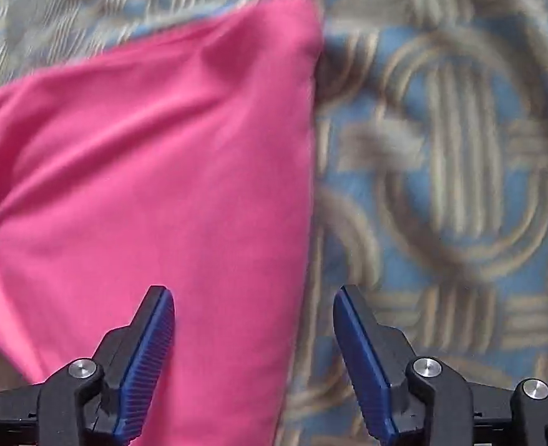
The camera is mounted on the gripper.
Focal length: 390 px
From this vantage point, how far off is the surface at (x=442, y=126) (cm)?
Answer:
About 11.8cm.
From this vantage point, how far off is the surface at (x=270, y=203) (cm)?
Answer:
About 13.1cm.
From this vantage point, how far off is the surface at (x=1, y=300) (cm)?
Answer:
About 19.0cm.
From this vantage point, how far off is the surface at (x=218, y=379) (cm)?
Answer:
About 12.8cm.
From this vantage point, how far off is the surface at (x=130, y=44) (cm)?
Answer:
About 18.0cm.
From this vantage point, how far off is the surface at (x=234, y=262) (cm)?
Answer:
About 13.2cm.
